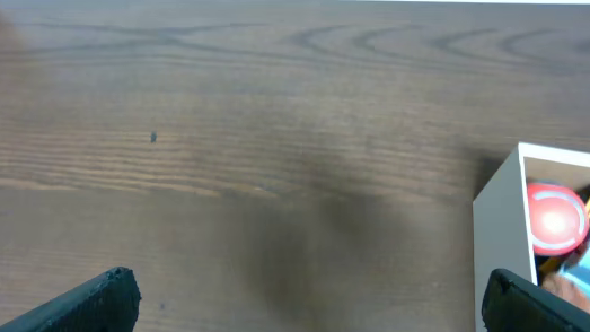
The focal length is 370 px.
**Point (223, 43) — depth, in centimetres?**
It's roughly 51.6 centimetres from the lens.

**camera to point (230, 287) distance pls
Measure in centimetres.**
It's about 33.5 centimetres away.

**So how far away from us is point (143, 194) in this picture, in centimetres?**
Looks like 39.0 centimetres.

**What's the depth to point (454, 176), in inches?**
The depth is 15.2 inches.

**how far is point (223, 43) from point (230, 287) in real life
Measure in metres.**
It comes to 0.338 metres.

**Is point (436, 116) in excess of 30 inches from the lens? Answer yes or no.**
no

